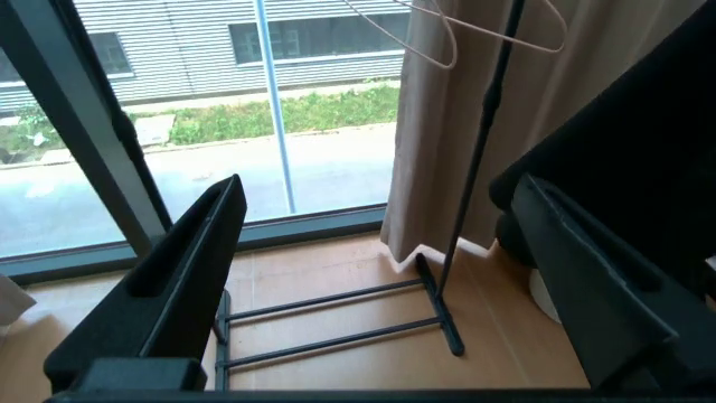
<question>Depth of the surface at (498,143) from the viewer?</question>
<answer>99.7 cm</answer>
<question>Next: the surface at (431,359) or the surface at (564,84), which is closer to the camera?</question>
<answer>the surface at (564,84)</answer>
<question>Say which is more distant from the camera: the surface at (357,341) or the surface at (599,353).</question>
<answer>the surface at (357,341)</answer>
